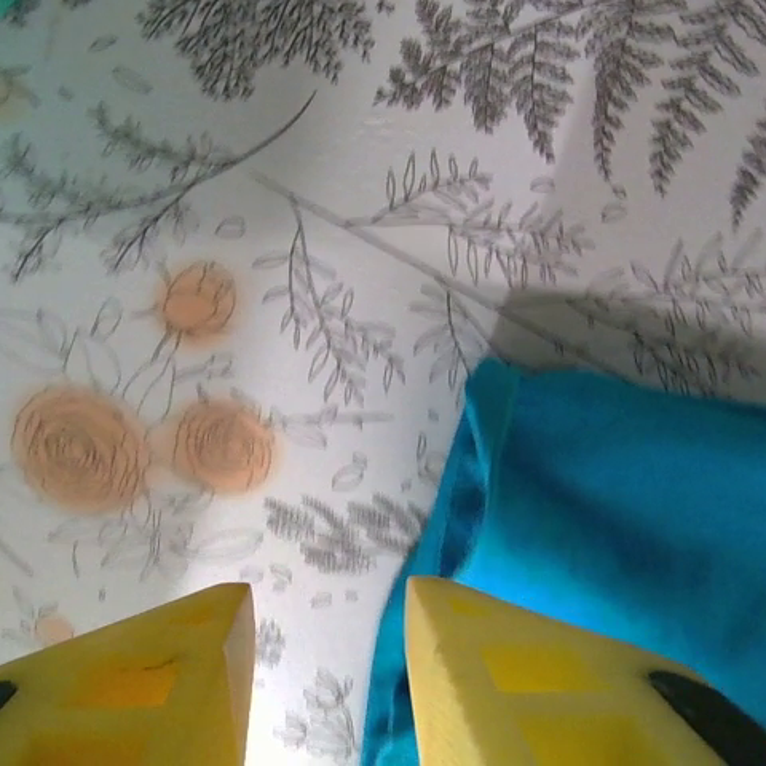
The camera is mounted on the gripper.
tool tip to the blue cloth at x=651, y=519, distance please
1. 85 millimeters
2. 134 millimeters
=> 1. 85 millimeters
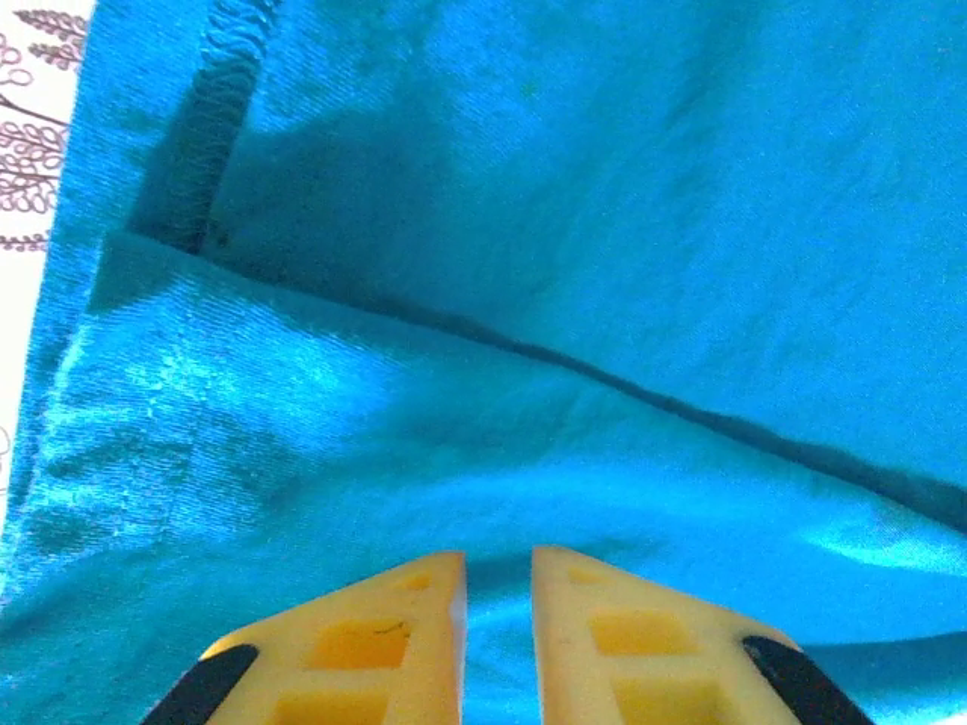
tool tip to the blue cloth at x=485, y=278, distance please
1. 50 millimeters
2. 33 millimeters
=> 1. 50 millimeters
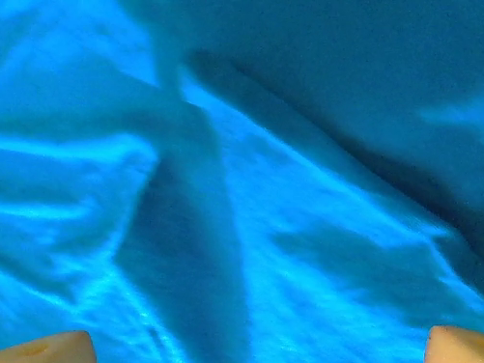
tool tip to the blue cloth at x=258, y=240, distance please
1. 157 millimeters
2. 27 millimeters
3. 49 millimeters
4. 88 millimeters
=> 3. 49 millimeters
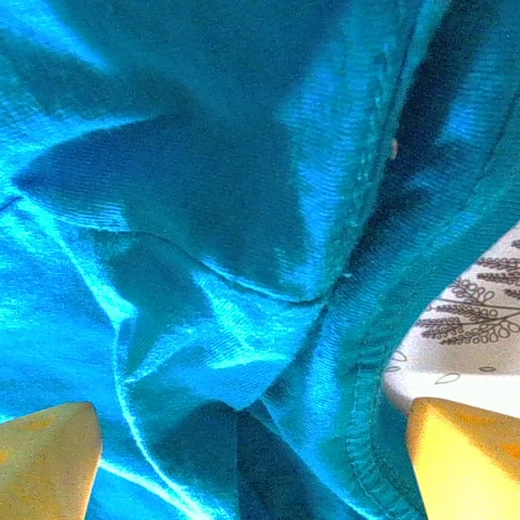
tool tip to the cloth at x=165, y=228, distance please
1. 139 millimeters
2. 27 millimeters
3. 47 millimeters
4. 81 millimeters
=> 3. 47 millimeters
